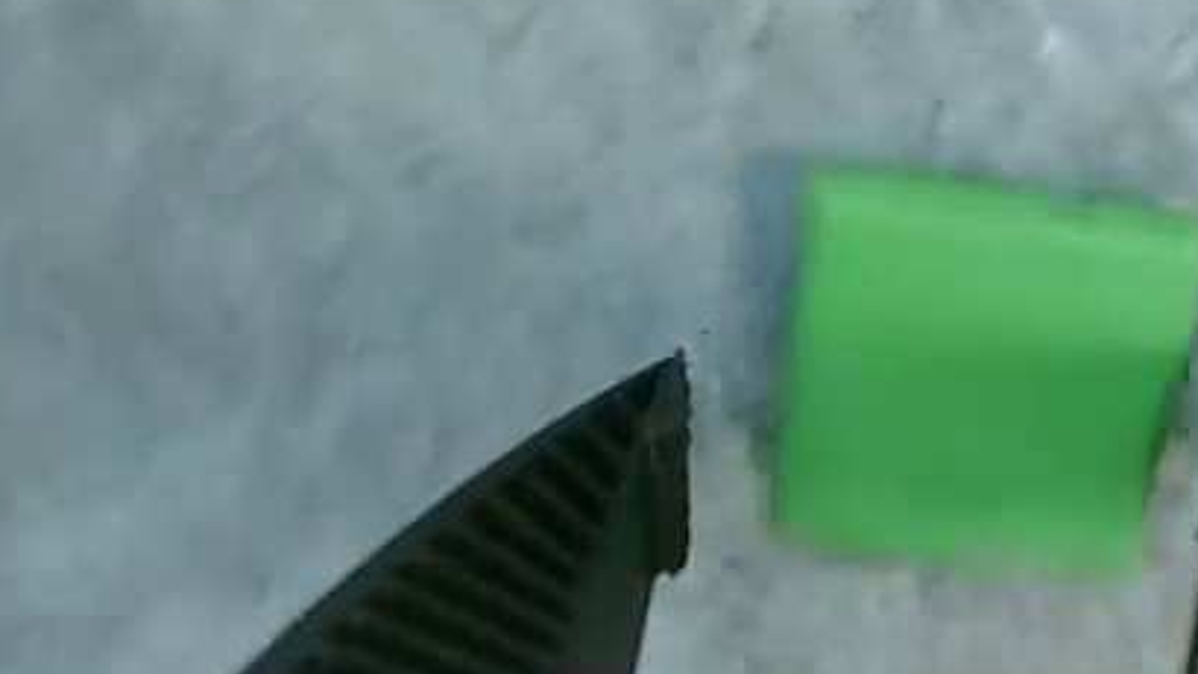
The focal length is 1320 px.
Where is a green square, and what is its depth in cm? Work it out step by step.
Location: (991, 338)
Endpoints: (789, 352), (1170, 399)
Size in pixels = √((1170 − 789)² + (399 − 352)²) = 384 px
True size ≈ 3.4 cm
Depth = focal length × true size ÷ size in pixels = 1320 × 3.4 ÷ 384 = 11.7 cm
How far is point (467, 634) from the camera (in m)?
0.093
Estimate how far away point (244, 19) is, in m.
0.122
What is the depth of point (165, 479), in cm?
14.0
